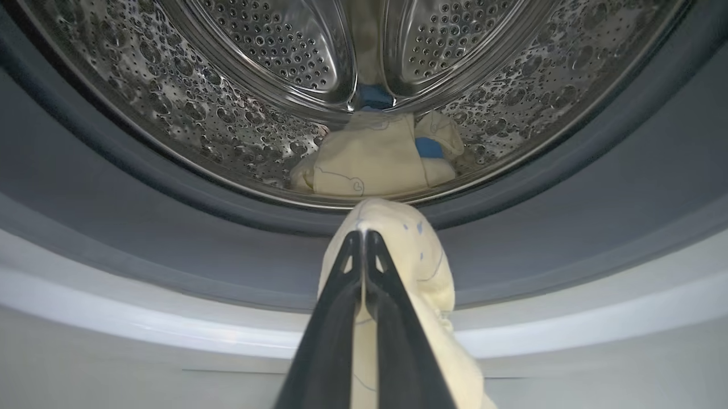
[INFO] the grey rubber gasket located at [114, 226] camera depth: 0.131 m
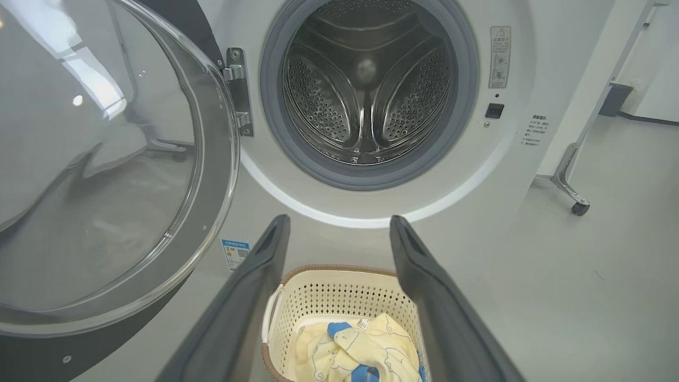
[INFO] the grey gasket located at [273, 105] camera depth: 0.422 m
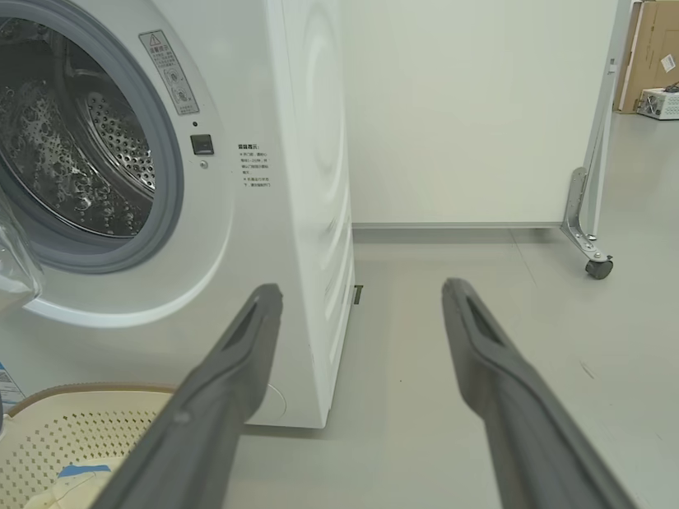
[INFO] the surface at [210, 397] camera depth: 0.078 m
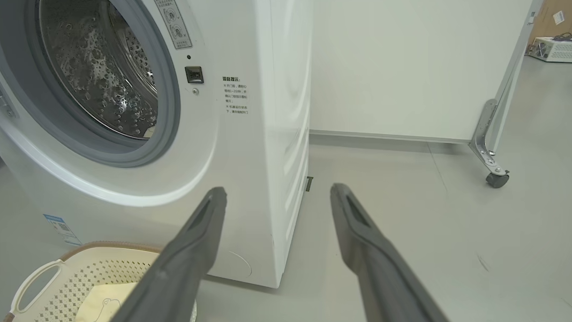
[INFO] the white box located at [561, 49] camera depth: 2.035 m
